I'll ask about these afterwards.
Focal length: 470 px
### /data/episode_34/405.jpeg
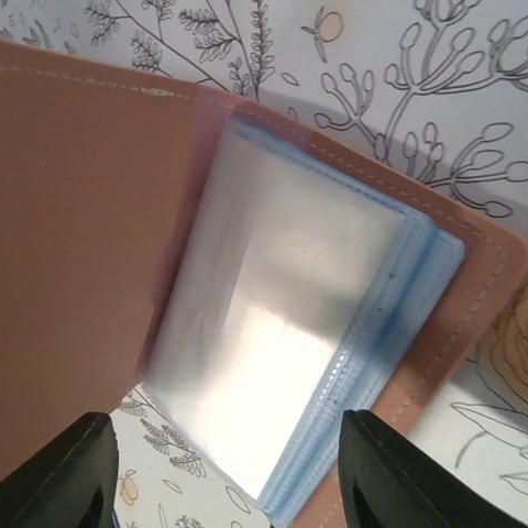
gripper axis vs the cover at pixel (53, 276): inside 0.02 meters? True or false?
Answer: false
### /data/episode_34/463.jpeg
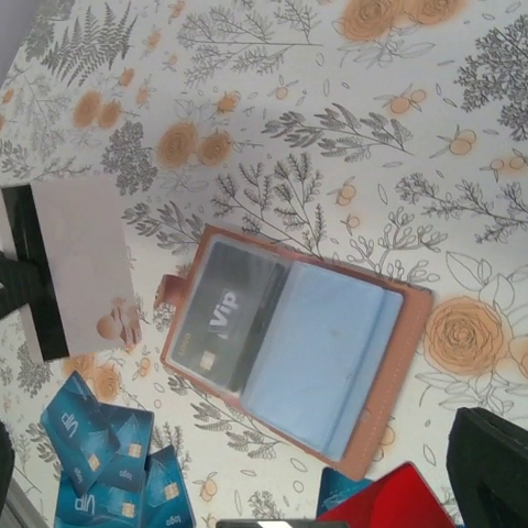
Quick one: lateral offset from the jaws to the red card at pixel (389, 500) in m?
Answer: right: 0.078
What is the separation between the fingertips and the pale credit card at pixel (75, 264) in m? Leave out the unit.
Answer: 0.143
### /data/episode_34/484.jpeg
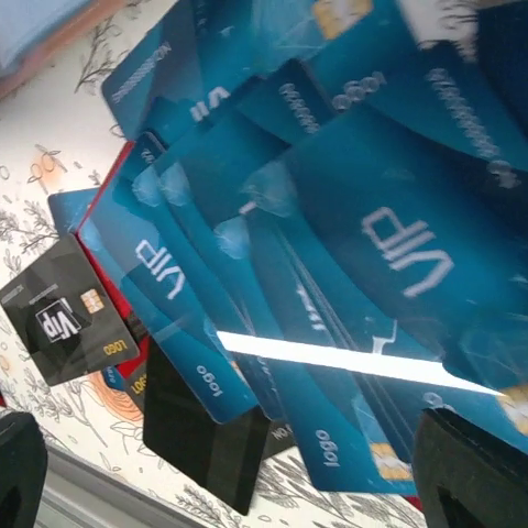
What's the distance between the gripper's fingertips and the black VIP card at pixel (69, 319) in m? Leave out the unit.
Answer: 0.126
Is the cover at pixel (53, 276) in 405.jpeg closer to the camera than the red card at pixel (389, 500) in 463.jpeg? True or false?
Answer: true
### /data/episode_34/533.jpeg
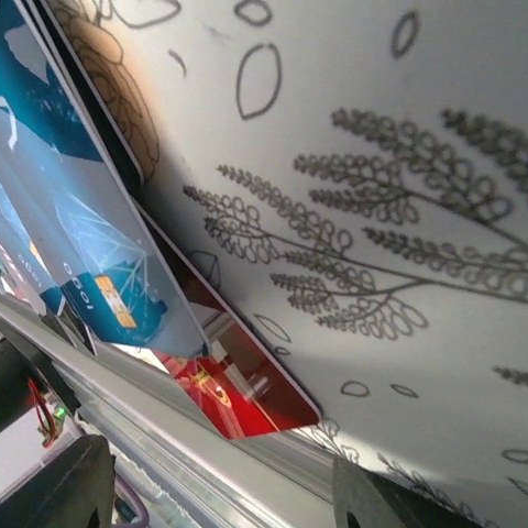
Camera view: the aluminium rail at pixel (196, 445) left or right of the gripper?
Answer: left
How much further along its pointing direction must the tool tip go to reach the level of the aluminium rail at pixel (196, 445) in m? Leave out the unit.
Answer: 0.035
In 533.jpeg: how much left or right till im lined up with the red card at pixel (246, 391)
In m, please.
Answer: right: 0.002
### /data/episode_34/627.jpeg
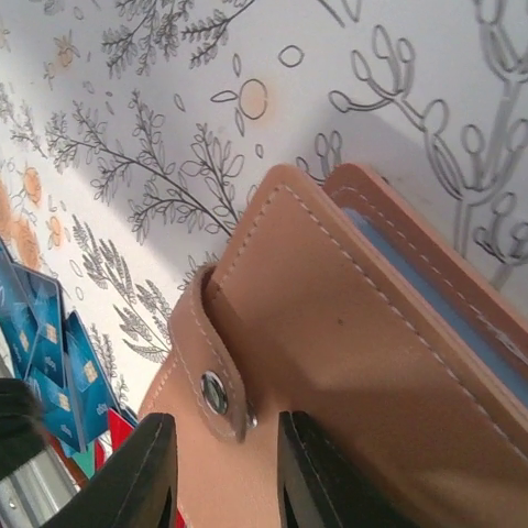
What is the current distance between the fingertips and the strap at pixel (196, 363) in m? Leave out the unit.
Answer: 0.018
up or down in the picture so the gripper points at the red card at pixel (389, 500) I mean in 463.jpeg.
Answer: down
